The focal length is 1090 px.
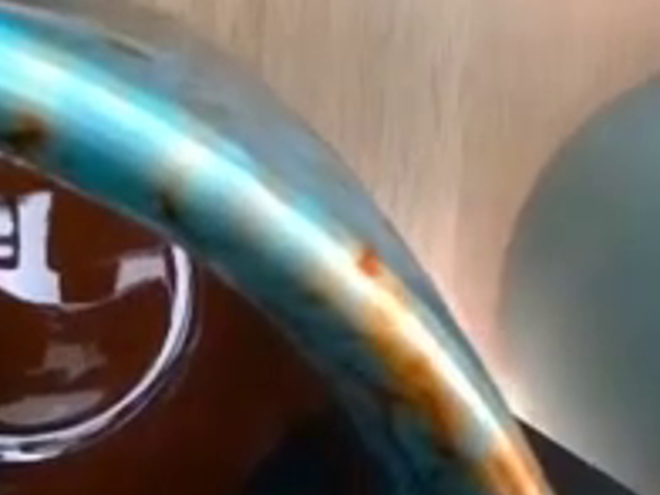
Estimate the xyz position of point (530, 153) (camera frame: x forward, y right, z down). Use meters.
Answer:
(0.174, 0.032, -0.015)

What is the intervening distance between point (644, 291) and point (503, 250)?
0.051 m

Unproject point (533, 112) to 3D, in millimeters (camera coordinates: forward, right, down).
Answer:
(172, 32, -21)

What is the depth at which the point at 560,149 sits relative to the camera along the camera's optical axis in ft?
0.569

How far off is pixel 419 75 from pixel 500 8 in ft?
0.051

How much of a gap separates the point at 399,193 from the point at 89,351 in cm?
5.4

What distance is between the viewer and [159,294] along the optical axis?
164 millimetres

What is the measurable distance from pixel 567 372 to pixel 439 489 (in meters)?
0.086

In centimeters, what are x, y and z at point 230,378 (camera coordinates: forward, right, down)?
(16.1, -1.5, 1.9)

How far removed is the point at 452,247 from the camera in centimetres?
17.7

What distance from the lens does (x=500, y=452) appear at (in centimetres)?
6.1

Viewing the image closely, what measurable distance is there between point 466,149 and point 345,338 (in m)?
0.117

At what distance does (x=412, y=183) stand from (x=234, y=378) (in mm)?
42

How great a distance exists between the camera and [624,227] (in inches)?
5.52

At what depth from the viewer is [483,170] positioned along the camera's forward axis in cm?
17.4

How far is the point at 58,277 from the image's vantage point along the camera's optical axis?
0.529ft

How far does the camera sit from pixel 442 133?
17.0cm

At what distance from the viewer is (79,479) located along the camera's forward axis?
0.159 m
